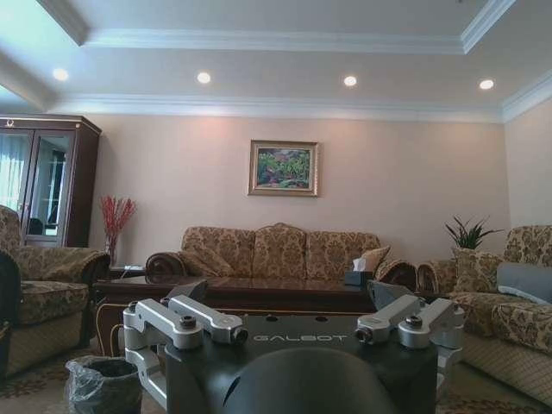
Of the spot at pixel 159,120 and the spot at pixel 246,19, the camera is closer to the spot at pixel 246,19.
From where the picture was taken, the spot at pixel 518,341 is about 1.58 meters away.
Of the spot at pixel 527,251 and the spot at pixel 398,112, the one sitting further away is the spot at pixel 398,112.
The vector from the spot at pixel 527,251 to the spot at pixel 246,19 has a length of 2.80 meters.
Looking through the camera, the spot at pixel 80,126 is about 3.49 meters away.
